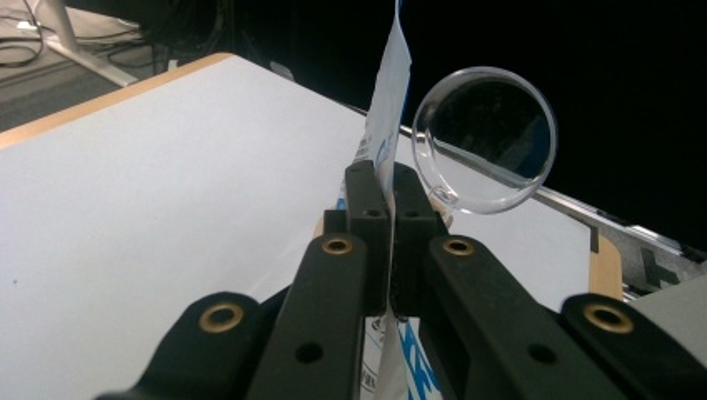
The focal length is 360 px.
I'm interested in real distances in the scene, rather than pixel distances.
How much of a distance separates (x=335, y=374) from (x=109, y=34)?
7.322 feet

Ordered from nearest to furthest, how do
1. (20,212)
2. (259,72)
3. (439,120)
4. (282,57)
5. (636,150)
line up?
(439,120), (20,212), (259,72), (636,150), (282,57)

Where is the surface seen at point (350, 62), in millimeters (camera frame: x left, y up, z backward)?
(9, 510, -1341)

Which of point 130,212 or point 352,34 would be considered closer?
point 130,212

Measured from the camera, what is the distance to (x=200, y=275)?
0.27 meters

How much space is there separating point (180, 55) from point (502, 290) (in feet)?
6.56

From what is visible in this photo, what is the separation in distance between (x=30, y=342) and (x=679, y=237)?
1.78 metres

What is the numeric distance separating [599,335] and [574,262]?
1.172ft

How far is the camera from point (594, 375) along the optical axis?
0.05m

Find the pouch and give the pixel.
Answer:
(392, 109)

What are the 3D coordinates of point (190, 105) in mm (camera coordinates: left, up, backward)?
(184, 107, -409)

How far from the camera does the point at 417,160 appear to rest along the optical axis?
220 mm

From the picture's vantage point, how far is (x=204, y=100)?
0.42 metres

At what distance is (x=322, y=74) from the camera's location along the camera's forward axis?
4.697 ft

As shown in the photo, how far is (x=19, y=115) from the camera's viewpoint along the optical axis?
1264 mm

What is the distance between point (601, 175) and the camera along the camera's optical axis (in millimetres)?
1246

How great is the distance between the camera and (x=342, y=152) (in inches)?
15.97

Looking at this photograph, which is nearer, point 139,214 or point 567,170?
point 139,214
